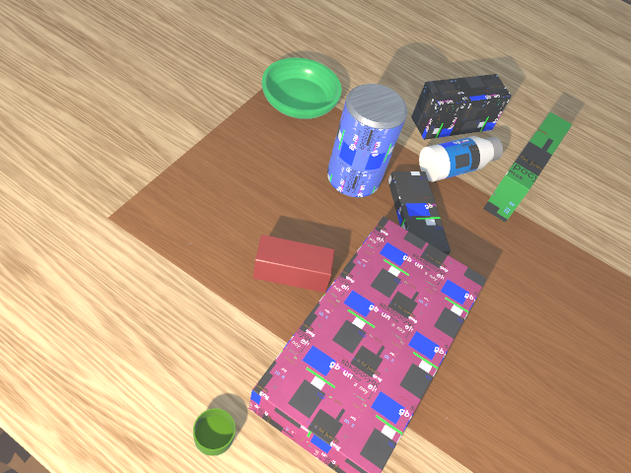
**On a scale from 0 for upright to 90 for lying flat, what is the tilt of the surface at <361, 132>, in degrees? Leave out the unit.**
0

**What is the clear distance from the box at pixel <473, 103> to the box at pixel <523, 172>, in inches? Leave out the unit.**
2

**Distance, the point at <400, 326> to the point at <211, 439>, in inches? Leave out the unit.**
8

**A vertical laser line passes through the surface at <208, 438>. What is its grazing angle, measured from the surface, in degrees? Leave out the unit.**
90

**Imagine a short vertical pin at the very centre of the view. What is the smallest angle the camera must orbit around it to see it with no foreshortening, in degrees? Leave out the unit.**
55

